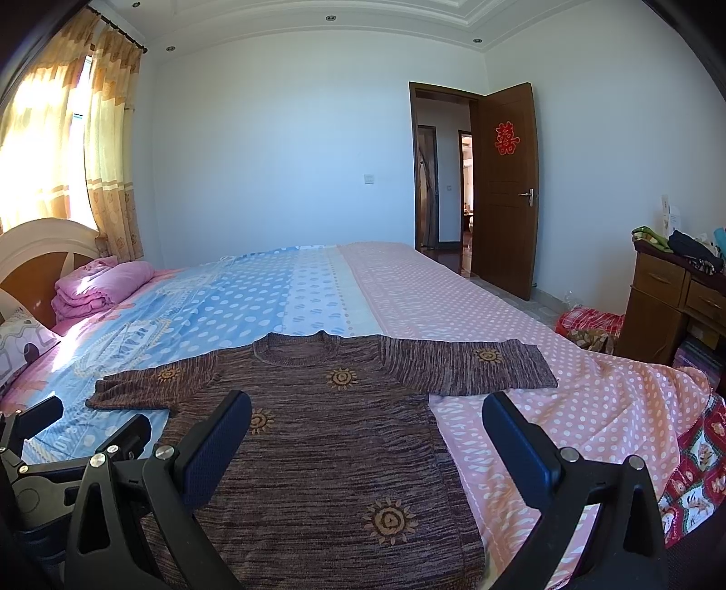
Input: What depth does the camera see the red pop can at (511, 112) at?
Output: I can't find the red pop can in this picture.
Input: Depth-wise, which is further back, point (570, 321) or point (176, 157)?
Output: point (176, 157)
Input: Check whether the distance from the camera to the pale blue wall at (272, 159) is below 1.1 metres.
Output: no
Input: Give a pixel on a wooden door, and its distance along the optical axis in meters.
Output: (504, 190), 2.21 metres
Input: Looking at this photo, what's the depth of point (563, 142)?
Output: 1.44 metres
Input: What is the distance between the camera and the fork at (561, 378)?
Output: I can't see the fork here.
Input: Tell me if the wide bed at (454, 308) is beyond 0.5 metres from the camera.
Output: yes
